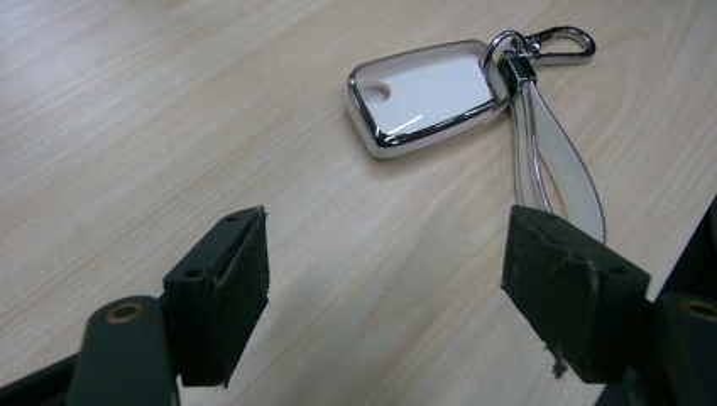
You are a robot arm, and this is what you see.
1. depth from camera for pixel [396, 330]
The camera is 11.9 cm from pixel [396, 330].
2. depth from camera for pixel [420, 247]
The camera is 13.2 cm from pixel [420, 247].
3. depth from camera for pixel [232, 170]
The camera is 14.2 cm from pixel [232, 170].
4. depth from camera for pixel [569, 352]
The camera is 7.0 cm from pixel [569, 352].
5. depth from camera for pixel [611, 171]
The camera is 15.0 cm from pixel [611, 171].
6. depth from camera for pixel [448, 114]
The camera is 14.5 cm from pixel [448, 114].
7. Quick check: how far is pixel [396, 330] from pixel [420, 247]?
Close to 3.0 cm.
